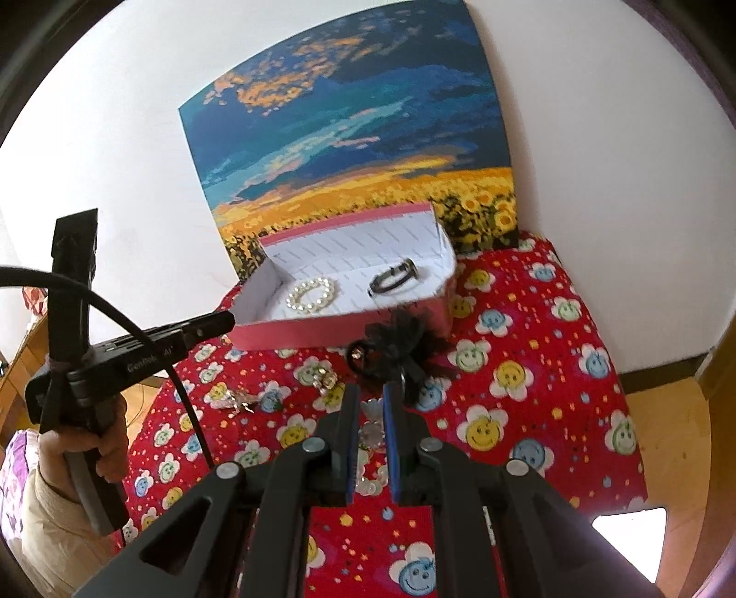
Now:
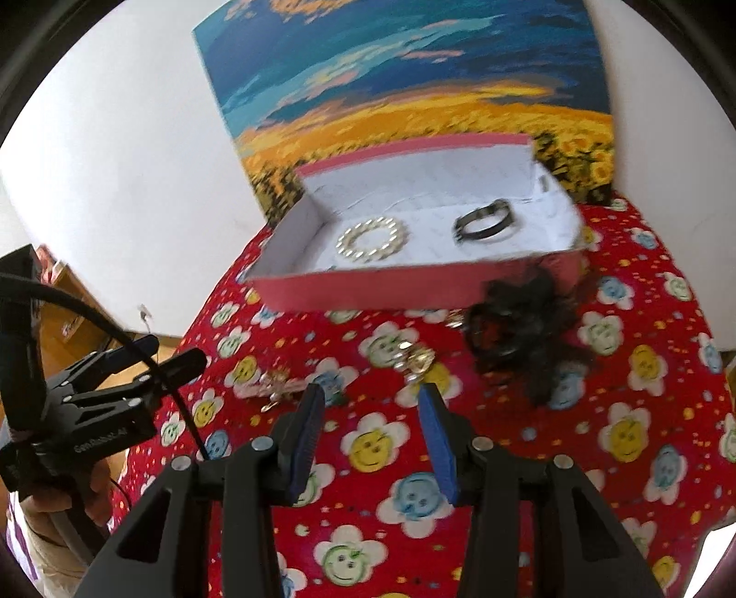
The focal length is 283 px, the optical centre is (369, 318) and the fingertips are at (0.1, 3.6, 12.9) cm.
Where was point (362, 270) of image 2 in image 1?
[301, 319]
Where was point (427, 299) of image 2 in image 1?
[344, 338]
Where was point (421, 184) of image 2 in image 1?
[352, 250]
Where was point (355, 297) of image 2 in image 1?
[296, 338]
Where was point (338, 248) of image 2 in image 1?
[288, 302]
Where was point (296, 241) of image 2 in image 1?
[259, 296]
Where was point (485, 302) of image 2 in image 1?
[363, 338]
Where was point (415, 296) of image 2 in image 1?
[335, 336]
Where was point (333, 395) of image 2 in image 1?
[274, 405]
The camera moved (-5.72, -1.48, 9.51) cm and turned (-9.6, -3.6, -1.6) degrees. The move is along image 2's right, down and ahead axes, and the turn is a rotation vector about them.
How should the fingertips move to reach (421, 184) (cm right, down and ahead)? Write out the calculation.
Same point in image 1: (352, 250)
Lens distortion: too large to triangulate
Estimated depth ~ 30.1 cm
Right of the camera ~ 6.2 cm
Down from the camera ~ -15.7 cm
From the fingertips = (right, down, depth) - fingertips = (6.2, -15.7, 30.1) - (0.1, 3.6, 12.9) = (6.1, -19.3, 17.2) cm
Between the fingers? no
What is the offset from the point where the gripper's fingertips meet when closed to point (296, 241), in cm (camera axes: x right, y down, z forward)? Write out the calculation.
Same point in image 1: (259, 296)
Lens distortion: too large to triangulate
Estimated depth ~ 32.0 cm
Right of the camera ~ -8.7 cm
Down from the camera ~ -9.2 cm
From the fingertips = (right, down, depth) - fingertips = (-8.7, -9.2, 32.0) - (0.1, 3.6, 12.9) = (-8.8, -12.8, 19.1) cm
Between the fingers? no
